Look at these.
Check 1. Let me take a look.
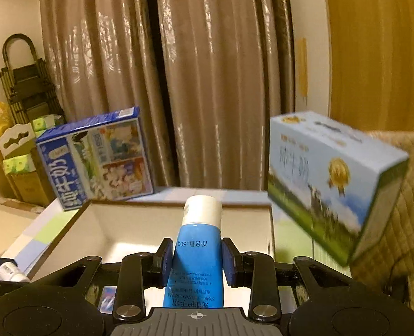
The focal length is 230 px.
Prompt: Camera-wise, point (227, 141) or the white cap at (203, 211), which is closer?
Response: The white cap at (203, 211).

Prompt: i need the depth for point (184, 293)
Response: 0.11 meters.

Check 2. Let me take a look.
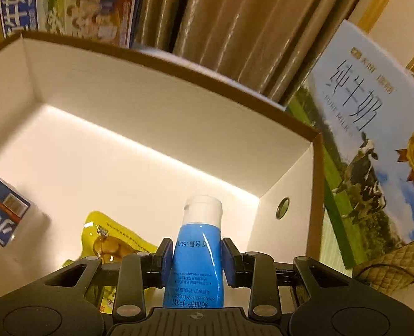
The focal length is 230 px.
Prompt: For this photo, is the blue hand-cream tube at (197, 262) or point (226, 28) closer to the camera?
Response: The blue hand-cream tube at (197, 262).

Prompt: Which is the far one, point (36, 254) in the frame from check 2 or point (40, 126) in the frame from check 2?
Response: Point (40, 126) in the frame from check 2.

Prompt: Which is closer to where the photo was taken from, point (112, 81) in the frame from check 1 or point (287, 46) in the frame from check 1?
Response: Point (287, 46) in the frame from check 1.

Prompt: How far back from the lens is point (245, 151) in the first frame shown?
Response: 1.51 meters.

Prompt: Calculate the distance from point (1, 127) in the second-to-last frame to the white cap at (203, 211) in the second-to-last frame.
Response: 1.68 meters.

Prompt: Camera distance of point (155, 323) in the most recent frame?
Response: 0.05 meters.

